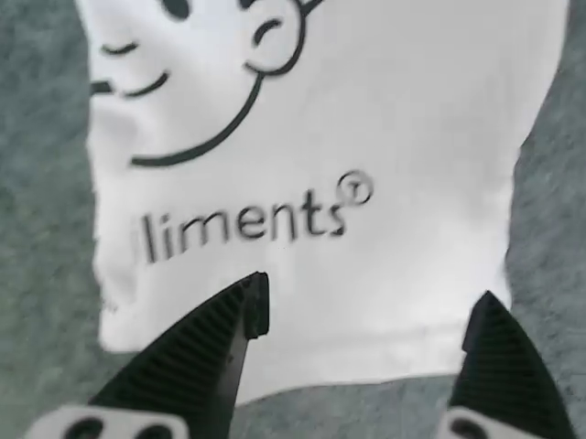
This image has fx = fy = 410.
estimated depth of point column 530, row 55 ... 15 cm
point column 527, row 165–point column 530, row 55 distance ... 4 cm
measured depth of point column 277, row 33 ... 15 cm
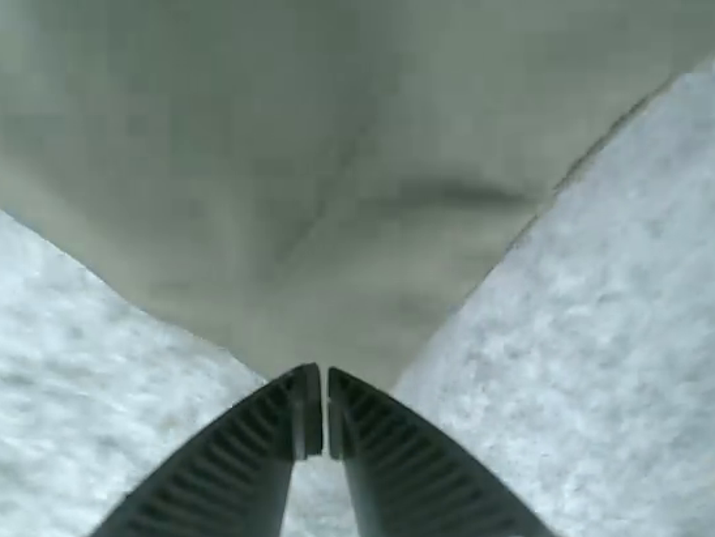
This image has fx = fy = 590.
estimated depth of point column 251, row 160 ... 19 cm
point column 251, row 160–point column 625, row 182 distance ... 12 cm
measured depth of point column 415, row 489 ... 9 cm
